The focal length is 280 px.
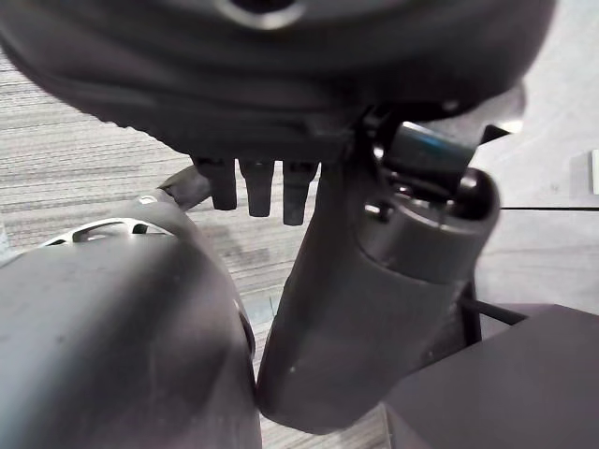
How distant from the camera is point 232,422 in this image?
3.00 inches

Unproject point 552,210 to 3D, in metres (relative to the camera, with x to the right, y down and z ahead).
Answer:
(0.565, -0.050, 0.618)

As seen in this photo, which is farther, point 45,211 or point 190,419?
point 45,211

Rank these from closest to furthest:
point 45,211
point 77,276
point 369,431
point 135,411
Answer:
1. point 135,411
2. point 77,276
3. point 45,211
4. point 369,431

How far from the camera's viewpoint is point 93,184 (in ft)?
1.748

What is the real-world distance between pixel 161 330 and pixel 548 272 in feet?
2.816

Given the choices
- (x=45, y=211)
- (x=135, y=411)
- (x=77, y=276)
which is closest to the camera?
(x=135, y=411)

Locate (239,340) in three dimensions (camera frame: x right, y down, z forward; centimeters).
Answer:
(-2.0, 3.6, 9.5)

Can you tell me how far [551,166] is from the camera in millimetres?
597

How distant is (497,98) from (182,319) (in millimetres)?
87

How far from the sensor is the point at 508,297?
30.22 inches

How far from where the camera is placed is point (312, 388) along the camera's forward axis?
3.06 inches

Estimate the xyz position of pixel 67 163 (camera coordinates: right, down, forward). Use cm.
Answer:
(-42.5, -13.0, 51.7)

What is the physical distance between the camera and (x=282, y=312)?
0.278 feet

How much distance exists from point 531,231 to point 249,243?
0.675 metres

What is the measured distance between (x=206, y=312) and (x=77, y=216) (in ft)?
1.928

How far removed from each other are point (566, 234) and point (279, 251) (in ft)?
2.086

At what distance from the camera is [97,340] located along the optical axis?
0.204 ft

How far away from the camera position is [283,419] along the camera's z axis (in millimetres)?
89

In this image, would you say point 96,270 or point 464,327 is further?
point 464,327

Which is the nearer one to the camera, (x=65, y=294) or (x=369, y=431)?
(x=65, y=294)

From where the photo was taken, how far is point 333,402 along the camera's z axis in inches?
3.06

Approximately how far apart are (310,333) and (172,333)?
36 mm
